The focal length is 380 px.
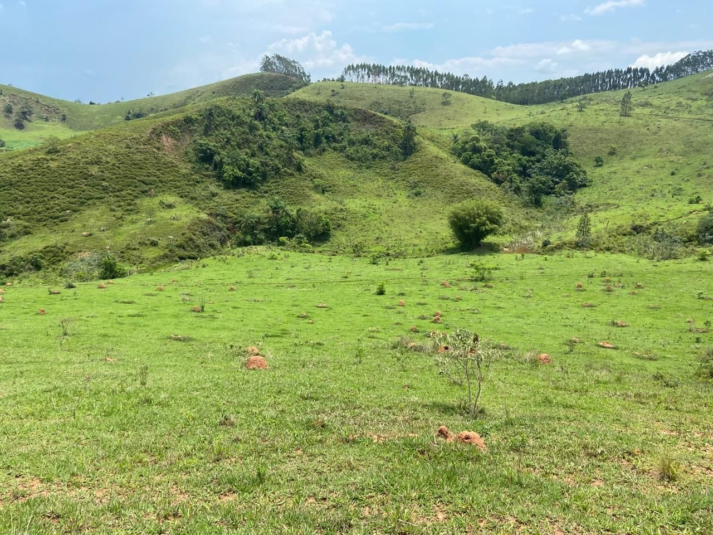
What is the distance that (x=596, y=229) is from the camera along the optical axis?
226ft

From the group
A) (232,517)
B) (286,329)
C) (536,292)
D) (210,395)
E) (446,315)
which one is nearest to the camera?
(232,517)

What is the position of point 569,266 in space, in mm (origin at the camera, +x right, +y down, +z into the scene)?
(28145, -111, 50844)

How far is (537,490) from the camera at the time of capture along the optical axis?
25.9 ft

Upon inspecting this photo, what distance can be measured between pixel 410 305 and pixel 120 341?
2370 centimetres

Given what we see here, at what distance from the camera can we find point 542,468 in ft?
29.4

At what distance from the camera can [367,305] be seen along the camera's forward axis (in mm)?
36656

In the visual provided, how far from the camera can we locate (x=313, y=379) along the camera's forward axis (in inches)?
643

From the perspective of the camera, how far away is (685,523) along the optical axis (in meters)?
6.80

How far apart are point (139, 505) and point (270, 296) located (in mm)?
33370

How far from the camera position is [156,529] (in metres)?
6.64

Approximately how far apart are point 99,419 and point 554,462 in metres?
12.4

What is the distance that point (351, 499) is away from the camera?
296 inches

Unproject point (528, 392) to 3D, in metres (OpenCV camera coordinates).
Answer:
(7.06, 5.12, 15.78)

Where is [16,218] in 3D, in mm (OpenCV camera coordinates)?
(-57761, -8292, 65312)

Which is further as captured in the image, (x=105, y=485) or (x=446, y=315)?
(x=446, y=315)

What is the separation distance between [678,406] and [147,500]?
1697 cm

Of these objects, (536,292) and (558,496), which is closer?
(558,496)

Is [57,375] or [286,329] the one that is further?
[286,329]

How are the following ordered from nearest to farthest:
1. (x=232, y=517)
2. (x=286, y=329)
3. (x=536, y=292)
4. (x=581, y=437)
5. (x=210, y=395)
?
(x=232, y=517) → (x=581, y=437) → (x=210, y=395) → (x=286, y=329) → (x=536, y=292)

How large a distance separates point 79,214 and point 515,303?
74.3 metres

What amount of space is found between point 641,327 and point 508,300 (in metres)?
11.5

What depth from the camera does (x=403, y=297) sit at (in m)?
39.8
